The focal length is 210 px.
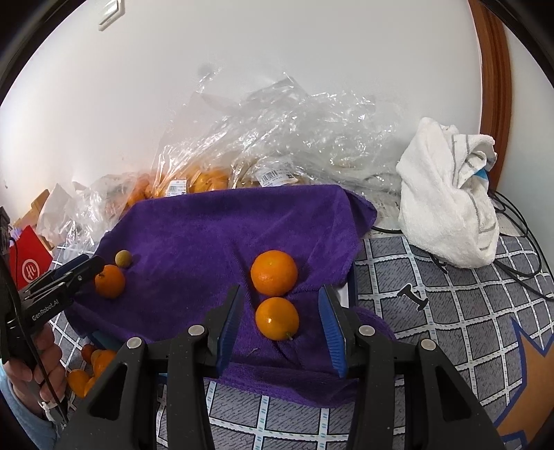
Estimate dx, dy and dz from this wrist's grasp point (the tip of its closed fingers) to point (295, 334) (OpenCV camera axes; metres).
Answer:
(0.010, 0.038, 0.019)

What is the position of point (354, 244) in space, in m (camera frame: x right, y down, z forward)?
(0.060, 0.007, 0.170)

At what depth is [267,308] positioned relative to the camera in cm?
14.7

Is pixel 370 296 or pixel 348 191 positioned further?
pixel 348 191

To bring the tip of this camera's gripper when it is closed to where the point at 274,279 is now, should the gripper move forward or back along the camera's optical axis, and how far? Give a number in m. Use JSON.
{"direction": "forward", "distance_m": 0.038}

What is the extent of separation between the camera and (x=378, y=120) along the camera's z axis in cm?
26.9

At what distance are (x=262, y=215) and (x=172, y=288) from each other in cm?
13.7

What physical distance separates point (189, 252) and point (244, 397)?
0.572 ft

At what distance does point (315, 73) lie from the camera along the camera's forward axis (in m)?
0.283

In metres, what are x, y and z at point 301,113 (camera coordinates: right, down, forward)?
(0.031, -0.187, 0.288)

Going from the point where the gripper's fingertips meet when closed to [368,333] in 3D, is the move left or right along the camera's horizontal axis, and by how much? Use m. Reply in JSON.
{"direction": "right", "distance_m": 0.033}

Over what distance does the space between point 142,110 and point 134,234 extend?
287 millimetres

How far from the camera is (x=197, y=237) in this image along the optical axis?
0.258 metres

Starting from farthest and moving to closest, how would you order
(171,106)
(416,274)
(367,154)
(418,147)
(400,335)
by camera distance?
(171,106), (367,154), (418,147), (416,274), (400,335)

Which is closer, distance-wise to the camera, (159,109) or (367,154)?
(367,154)

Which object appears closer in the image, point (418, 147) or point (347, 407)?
point (347, 407)

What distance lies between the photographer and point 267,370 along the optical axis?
108 mm

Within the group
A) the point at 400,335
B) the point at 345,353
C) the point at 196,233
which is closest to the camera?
the point at 345,353

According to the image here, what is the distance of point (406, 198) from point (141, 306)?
1.033 ft

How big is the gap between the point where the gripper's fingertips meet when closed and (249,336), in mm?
56

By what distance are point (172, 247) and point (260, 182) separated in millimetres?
148

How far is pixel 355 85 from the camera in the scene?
28.8 centimetres

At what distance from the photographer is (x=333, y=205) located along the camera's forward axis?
0.230 metres

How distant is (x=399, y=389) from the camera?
3.86 inches

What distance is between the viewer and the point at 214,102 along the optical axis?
311mm

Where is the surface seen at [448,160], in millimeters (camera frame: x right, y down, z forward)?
(173, -78, 160)

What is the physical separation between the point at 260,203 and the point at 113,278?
20.4cm
